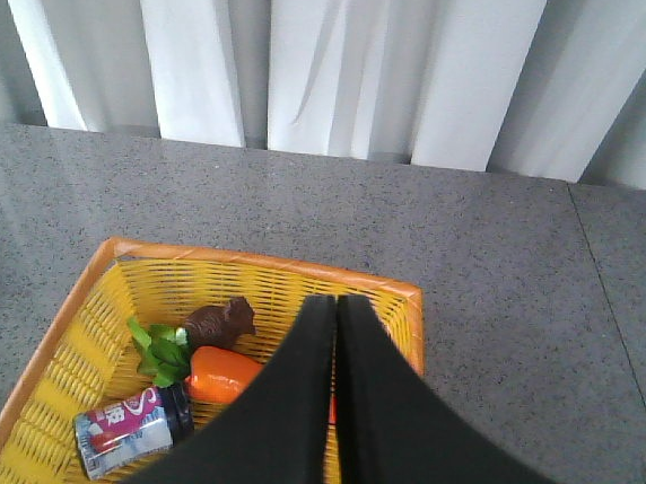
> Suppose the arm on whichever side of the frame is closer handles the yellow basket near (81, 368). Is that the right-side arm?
no
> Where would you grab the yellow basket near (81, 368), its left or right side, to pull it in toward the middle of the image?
right
